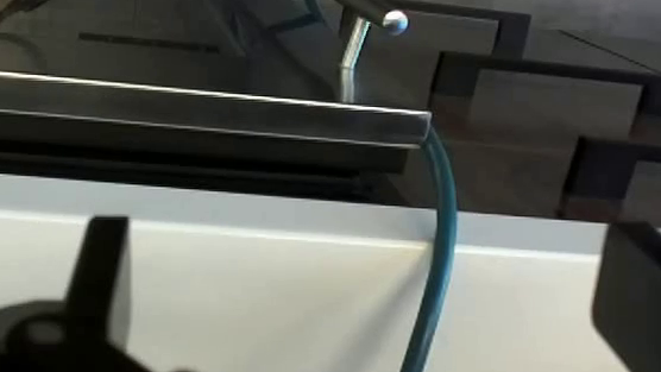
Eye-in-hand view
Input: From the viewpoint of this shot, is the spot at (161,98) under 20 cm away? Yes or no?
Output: No
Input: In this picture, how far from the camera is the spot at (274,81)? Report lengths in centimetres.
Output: Maybe 43.8 cm.
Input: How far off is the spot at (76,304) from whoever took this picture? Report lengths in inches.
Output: About 4.8 in.
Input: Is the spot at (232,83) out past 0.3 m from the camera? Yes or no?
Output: Yes
